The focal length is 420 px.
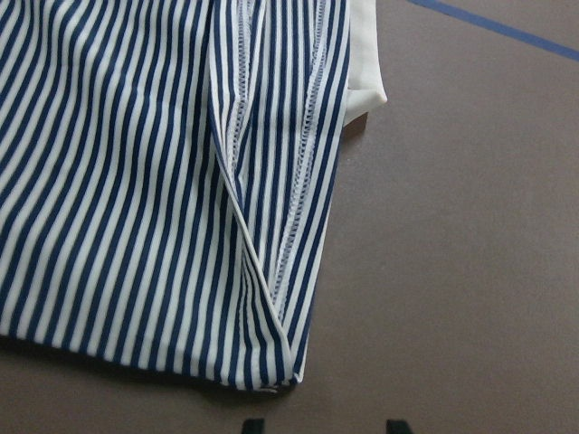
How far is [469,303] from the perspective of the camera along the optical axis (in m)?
0.211

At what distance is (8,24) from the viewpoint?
0.196 m

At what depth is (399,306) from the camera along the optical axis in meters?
0.200

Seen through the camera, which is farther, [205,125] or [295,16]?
[295,16]

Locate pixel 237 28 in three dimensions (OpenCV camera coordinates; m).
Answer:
(-0.028, -0.098, 0.220)

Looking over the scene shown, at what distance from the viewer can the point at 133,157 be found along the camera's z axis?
0.617ft

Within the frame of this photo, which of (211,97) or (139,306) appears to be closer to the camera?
(139,306)

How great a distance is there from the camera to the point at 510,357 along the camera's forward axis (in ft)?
0.677

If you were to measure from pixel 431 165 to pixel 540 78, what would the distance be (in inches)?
4.92

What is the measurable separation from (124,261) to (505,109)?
242 mm

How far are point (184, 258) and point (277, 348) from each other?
54 mm

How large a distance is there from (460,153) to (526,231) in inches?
2.28

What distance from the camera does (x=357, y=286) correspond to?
0.651 ft

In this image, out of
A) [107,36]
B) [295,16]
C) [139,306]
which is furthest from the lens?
[295,16]

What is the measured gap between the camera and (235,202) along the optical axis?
188 mm

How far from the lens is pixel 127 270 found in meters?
0.170

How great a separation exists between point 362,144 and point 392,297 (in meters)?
0.084

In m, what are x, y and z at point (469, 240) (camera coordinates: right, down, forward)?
(0.096, 0.013, 0.224)

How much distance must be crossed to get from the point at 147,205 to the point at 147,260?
0.025 meters

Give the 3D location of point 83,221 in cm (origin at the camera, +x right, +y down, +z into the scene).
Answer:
(-8.6, 0.3, 17.3)

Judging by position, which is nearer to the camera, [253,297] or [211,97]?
[253,297]

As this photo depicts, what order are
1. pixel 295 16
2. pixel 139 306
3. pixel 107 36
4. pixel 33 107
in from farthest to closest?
1. pixel 295 16
2. pixel 107 36
3. pixel 33 107
4. pixel 139 306

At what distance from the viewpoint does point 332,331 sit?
0.615ft
